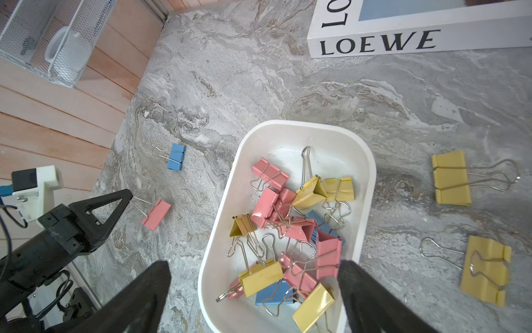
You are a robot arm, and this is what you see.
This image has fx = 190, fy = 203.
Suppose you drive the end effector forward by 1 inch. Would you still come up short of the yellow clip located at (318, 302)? Yep
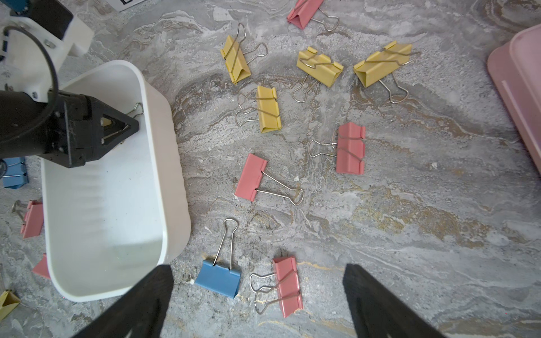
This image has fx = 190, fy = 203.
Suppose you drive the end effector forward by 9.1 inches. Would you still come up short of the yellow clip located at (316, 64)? Nope
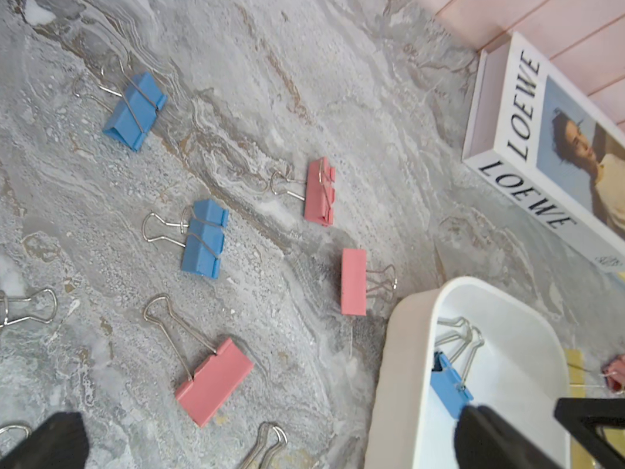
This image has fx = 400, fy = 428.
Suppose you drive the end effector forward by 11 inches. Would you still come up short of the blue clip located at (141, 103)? Nope
